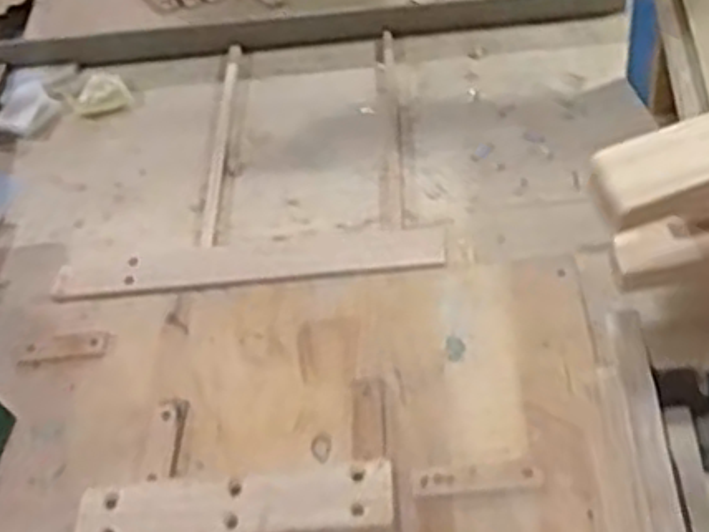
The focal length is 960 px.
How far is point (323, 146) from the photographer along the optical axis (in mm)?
1138

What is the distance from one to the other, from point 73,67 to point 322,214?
0.43m

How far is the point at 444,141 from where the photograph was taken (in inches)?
43.74

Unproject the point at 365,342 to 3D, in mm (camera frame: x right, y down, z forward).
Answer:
(12, 71, 919)

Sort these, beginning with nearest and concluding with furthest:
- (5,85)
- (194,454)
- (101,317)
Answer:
1. (194,454)
2. (101,317)
3. (5,85)

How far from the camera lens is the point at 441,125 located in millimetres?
1129

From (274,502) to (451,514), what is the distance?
0.473 feet

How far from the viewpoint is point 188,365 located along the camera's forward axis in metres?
0.92

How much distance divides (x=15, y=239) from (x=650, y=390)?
2.311ft

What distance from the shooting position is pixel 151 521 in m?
0.79

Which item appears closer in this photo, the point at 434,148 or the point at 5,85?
the point at 434,148

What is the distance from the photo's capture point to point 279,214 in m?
1.07

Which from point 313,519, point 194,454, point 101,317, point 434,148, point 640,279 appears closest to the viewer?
point 640,279

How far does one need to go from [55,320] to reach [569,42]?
2.235ft

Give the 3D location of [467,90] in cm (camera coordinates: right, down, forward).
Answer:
(14.0, -21.5, 116.3)

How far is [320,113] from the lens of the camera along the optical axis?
1171mm

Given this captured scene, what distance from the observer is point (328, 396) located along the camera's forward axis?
88.8 cm

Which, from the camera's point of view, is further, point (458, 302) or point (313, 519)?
point (458, 302)

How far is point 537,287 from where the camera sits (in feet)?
3.04

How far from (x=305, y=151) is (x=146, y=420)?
39.2cm

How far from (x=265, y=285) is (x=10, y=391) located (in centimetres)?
25.3

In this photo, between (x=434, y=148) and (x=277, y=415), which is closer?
(x=277, y=415)

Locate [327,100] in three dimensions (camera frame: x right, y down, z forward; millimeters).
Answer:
(-32, -204, 1180)
